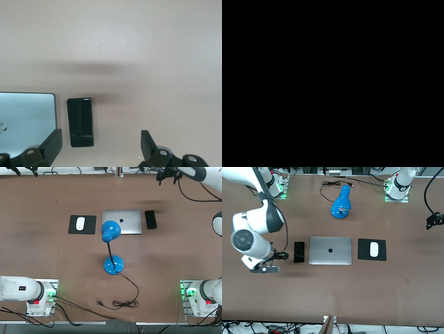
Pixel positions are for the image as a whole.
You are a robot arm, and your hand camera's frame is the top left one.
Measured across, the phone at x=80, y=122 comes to 7.1 cm.
